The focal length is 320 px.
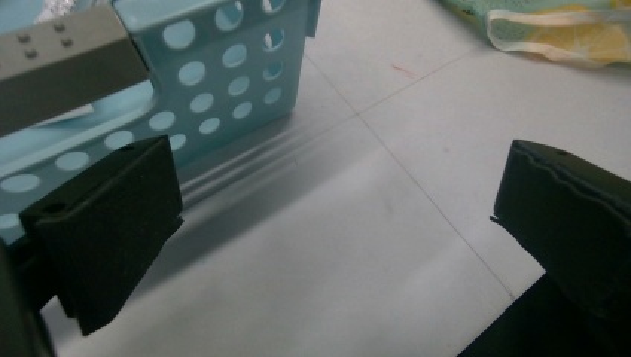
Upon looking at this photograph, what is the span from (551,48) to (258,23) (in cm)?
19.0

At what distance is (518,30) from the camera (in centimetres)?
19.6

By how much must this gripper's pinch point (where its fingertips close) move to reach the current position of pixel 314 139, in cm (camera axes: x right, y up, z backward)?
(-0.5, 1.5, -5.0)

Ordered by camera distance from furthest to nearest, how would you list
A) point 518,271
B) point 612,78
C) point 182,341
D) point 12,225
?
1. point 612,78
2. point 518,271
3. point 182,341
4. point 12,225

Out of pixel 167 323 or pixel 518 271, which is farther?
pixel 518 271

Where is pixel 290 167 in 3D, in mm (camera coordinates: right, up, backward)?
(-11, 5, -150)

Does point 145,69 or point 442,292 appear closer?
point 145,69

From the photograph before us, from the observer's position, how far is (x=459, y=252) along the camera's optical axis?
0.140 m

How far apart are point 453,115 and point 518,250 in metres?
0.074

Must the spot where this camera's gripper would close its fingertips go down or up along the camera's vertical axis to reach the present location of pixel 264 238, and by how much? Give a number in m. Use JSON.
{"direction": "down", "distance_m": 0.030}

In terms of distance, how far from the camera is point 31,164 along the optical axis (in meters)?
0.092

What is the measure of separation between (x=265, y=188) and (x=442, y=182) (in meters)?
0.083

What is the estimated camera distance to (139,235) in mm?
69

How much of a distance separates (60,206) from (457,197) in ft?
0.480

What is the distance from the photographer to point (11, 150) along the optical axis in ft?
0.453

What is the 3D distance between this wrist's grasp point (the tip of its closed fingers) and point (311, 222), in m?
0.040

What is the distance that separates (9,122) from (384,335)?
0.420 feet

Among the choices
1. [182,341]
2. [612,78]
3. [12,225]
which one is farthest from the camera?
[612,78]

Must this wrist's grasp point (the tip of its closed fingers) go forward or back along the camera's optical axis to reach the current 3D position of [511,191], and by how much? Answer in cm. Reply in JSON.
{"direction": "back", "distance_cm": 2.5}

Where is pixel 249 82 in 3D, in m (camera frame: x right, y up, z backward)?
(-0.025, 0.036, -0.121)

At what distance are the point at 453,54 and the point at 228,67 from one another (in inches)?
5.66

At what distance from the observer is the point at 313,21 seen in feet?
0.373

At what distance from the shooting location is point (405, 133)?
6.46 inches

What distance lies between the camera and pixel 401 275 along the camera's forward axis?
0.133 m

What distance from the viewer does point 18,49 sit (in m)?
0.062

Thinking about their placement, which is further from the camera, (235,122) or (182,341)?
(235,122)

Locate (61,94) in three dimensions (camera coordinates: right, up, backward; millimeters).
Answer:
(-54, 18, -68)
